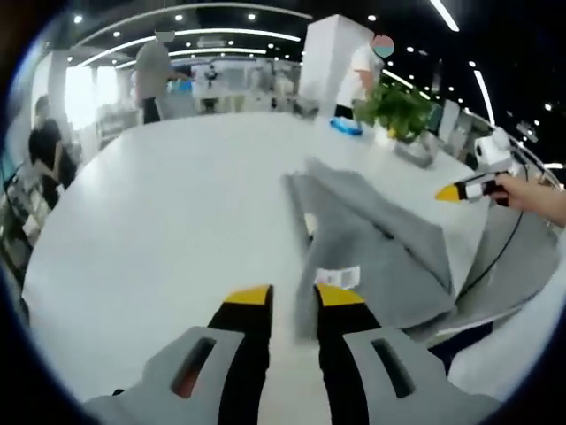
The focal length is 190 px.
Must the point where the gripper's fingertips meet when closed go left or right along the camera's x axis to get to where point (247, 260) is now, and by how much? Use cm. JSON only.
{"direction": "left", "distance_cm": 4.9}

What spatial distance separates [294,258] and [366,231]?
0.346 feet

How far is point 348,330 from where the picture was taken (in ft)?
0.207

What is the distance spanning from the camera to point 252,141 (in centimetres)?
56.6

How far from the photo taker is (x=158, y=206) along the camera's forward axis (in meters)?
0.268

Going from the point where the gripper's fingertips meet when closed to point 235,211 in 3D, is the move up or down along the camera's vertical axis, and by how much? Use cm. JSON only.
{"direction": "up", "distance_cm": 4.2}

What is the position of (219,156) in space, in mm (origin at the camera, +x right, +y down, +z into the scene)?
(-181, -127, 451)

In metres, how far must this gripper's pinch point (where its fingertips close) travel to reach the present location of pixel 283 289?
0.079

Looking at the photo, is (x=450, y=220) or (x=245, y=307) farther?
(x=450, y=220)

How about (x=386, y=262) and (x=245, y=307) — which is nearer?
(x=245, y=307)

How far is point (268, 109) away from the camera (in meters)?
2.594

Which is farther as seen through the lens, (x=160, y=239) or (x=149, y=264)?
(x=160, y=239)

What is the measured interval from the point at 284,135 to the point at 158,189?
18.54 inches

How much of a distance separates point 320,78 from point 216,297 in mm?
3754

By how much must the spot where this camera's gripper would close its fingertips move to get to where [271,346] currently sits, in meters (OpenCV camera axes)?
(-0.014, 0.079, 0.013)

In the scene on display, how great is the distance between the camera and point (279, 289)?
0.627 ft

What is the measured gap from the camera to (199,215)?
267 millimetres

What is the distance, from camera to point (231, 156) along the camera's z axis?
456mm

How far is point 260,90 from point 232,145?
3.120 metres

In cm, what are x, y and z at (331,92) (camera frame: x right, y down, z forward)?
(73.5, -201.9, 288.6)

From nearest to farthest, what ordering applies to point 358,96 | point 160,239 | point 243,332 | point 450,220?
point 243,332, point 160,239, point 450,220, point 358,96

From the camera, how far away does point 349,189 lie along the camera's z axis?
1.062 ft

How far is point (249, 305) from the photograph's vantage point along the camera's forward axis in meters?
0.083

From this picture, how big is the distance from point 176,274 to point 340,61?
376.4 cm

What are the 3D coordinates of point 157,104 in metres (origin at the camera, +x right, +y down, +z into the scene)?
(-1.026, -0.787, 1.035)

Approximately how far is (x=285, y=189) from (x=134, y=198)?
30.3 cm

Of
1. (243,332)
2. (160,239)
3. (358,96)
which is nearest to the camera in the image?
(243,332)
